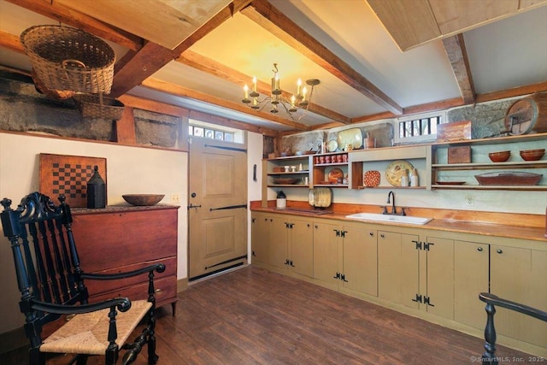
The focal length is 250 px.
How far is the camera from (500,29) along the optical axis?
5.25 ft

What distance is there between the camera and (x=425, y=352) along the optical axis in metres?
2.00

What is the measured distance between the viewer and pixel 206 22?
1.27 metres

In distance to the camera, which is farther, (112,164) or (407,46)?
(112,164)

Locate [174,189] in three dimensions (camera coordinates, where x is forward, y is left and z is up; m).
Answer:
(3.25, 1.30, -0.09)

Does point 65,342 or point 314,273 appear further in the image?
point 314,273

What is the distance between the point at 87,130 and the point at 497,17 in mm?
3274

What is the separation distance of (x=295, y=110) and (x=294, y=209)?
206 cm

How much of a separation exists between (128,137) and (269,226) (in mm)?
2320

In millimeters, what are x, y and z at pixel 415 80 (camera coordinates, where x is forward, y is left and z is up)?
(2398, -1381, 987)

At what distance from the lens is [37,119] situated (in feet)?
7.36

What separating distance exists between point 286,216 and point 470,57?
271cm

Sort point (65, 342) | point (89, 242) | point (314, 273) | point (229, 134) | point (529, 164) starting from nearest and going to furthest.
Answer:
1. point (65, 342)
2. point (89, 242)
3. point (529, 164)
4. point (314, 273)
5. point (229, 134)

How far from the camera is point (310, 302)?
287 cm

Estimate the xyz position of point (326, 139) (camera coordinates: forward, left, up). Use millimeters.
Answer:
(4113, -875, 711)

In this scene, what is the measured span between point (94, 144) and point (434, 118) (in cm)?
394

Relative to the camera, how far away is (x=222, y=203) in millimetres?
3826

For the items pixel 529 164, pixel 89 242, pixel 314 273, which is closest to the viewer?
pixel 89 242

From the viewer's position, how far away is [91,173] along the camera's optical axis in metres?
2.51

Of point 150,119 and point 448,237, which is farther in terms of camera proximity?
point 150,119

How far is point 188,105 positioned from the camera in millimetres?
3188

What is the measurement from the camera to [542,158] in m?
2.42

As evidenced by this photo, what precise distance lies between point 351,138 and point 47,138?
11.8 feet
